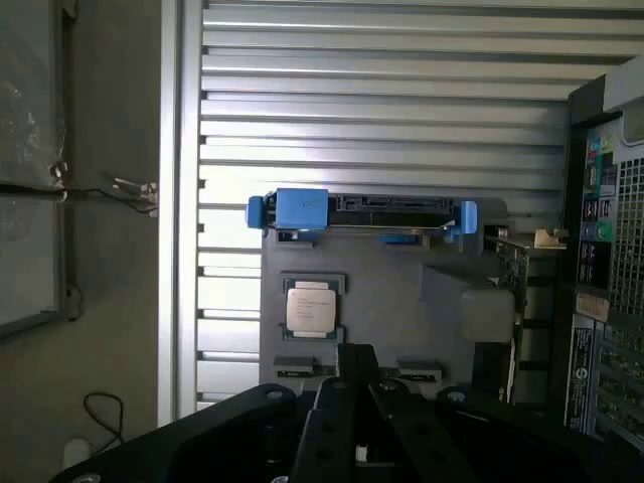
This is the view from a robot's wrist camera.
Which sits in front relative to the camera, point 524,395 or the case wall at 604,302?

case wall at 604,302

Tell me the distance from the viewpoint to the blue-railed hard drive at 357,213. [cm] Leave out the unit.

20.4

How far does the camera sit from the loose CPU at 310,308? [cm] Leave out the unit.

34.2

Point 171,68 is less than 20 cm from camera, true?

no

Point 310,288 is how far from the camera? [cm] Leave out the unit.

34.2

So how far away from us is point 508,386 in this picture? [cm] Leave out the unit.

28.0

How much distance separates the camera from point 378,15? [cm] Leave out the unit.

35.2

